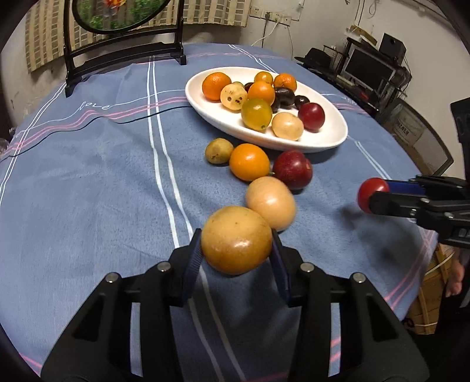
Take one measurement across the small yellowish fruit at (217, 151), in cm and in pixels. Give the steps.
True size ≈ 2.7 cm
Endpoints: (213, 164), (223, 138)
Apparent size = √((223 − 213)² + (164 − 138)²) = 28 px
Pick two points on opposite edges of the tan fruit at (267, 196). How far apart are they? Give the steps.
True size ≈ 4.4 cm
Endpoints: (251, 182), (294, 220)
Apparent size = √((294 − 251)² + (220 − 182)²) = 57 px
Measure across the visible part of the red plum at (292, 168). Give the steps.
True size ≈ 3.8 cm
Endpoints: (278, 156), (309, 183)
Apparent size = √((309 − 278)² + (183 − 156)²) = 41 px
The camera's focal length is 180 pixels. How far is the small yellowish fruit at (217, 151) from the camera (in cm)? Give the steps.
Distance from the camera = focal length × true size / apparent size = 180 × 2.7 / 28 = 17.4 cm
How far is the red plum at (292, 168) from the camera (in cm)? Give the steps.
Distance from the camera = focal length × true size / apparent size = 180 × 3.8 / 41 = 16.7 cm
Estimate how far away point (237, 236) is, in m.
0.10
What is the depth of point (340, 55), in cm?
103.2
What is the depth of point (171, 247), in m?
0.12
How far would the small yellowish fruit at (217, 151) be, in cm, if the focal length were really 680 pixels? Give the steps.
Distance from the camera = focal length × true size / apparent size = 680 × 2.7 / 28 = 65.6 cm
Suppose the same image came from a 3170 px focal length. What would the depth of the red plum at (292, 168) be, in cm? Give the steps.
Distance from the camera = focal length × true size / apparent size = 3170 × 3.8 / 41 = 293.8 cm
